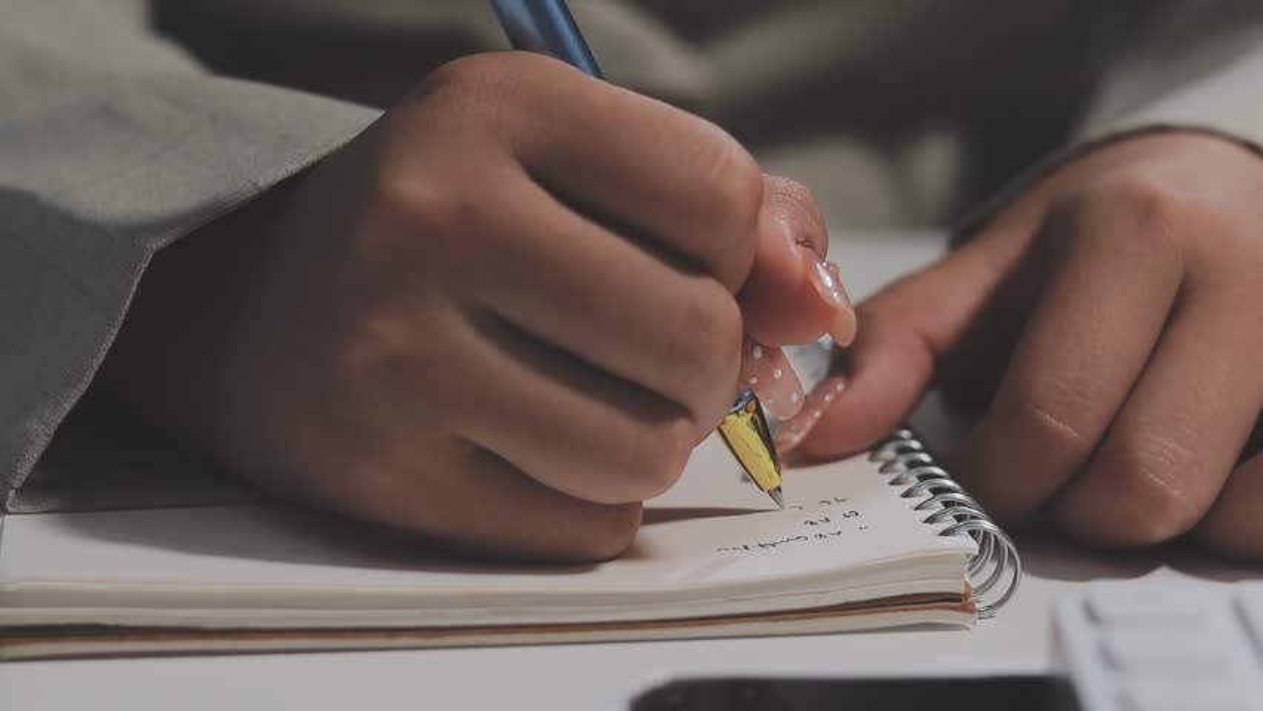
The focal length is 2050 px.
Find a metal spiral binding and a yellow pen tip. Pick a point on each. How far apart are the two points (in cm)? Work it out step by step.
Metal spiral binding: pixel (955, 510), depth ≈ 34.7 cm
Yellow pen tip: pixel (753, 445), depth ≈ 35.4 cm
Gap across the image ≈ 3.5 cm
Depth gap = 35.4 − 34.7 = 0.7 cm
Straight-line distance = √(gap across the image² + depth gap²) = √(3.5² + 0.7²) = 3.6 cm
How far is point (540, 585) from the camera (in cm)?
32.8
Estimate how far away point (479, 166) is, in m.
0.321
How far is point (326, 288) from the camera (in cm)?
33.3
